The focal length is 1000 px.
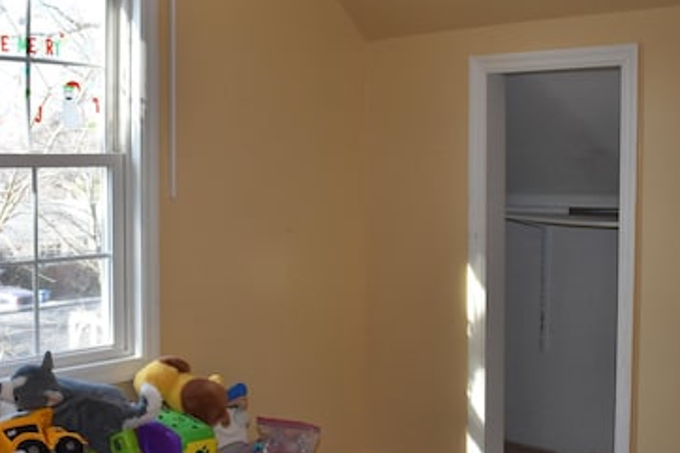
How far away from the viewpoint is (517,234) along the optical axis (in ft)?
15.5

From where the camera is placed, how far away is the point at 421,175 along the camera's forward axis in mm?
4129

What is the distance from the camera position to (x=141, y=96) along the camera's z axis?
3.35 metres

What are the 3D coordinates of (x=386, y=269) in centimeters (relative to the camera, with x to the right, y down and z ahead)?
(20, 18, 427)

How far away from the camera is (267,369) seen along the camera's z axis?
12.9 feet

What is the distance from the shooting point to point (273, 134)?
12.7 ft

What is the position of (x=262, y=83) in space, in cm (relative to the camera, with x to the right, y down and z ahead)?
(-30, -55, 382)

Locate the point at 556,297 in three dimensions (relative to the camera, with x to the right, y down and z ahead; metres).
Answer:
(0.98, 0.32, 4.58)

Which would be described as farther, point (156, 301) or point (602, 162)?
point (602, 162)

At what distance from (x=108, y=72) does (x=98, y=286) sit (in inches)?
28.9

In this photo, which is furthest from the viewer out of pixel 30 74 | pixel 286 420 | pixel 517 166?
pixel 517 166

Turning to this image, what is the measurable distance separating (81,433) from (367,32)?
6.95 feet

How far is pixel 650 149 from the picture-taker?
3.46 m

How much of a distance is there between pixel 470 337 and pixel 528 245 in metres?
0.85

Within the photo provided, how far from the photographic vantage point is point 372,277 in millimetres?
4315

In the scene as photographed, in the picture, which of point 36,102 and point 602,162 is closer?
point 36,102

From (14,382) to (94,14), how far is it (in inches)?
49.6

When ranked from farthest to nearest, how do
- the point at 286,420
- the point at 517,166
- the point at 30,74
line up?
the point at 517,166, the point at 286,420, the point at 30,74

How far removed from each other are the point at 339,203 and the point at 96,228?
1.20 m

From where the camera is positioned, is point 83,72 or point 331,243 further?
point 331,243

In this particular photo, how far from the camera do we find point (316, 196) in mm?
4101

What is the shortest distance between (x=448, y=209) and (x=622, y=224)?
0.76m

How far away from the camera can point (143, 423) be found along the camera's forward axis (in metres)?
3.05
